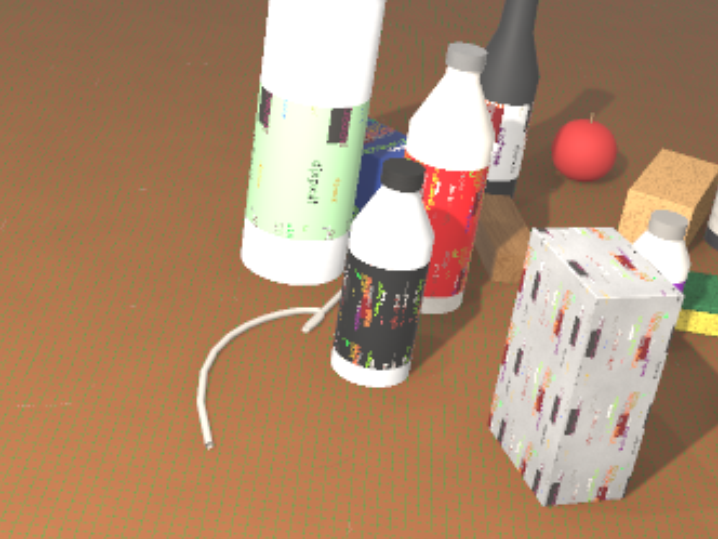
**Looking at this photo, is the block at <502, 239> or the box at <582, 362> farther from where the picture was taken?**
The block.

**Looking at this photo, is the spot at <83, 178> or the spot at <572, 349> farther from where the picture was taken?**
The spot at <83, 178>.

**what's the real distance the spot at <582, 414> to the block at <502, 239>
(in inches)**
Approx. 13.7 inches.

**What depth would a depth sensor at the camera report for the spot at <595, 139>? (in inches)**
Approx. 53.1 inches.

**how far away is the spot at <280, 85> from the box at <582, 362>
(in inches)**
Approx. 13.7 inches.

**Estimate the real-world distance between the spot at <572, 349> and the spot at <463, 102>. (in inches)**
Approx. 10.3 inches.

